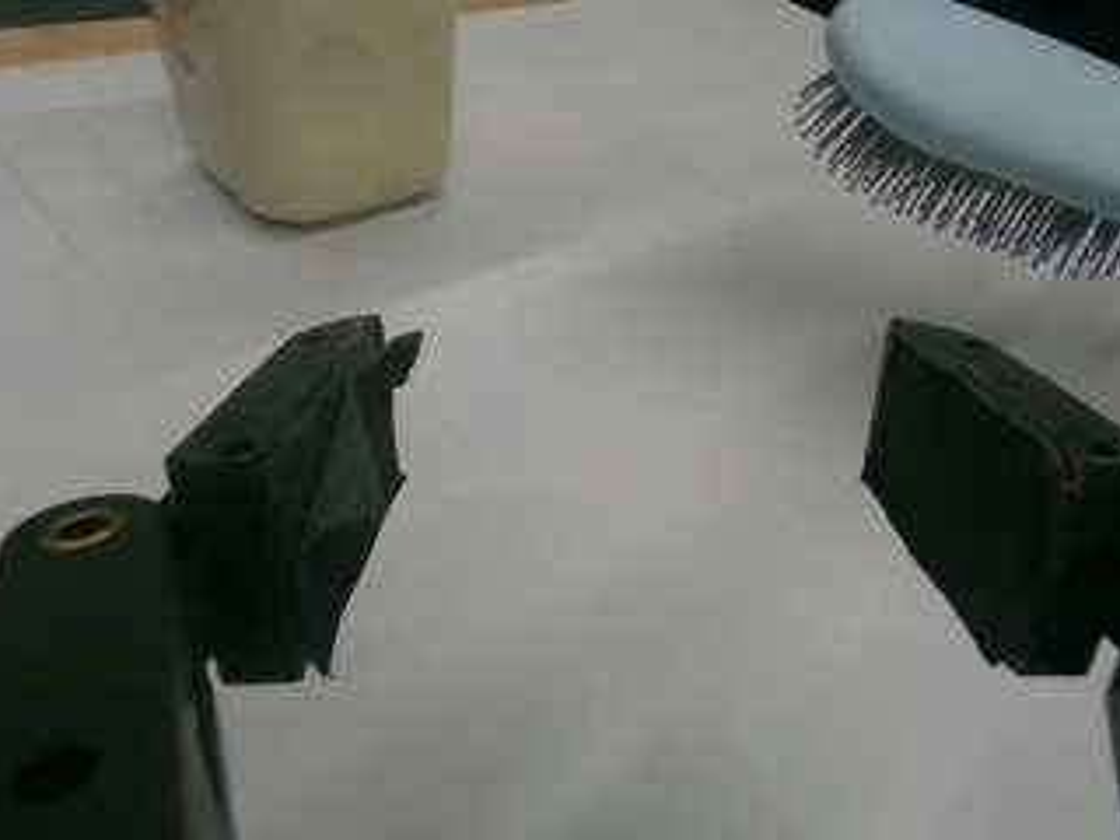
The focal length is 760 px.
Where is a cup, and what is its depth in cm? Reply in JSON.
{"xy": [313, 96], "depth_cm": 23.4}
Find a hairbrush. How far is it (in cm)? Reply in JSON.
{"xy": [1041, 120], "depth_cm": 19.8}
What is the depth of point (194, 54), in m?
0.238
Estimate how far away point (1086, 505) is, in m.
0.074
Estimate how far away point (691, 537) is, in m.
0.199
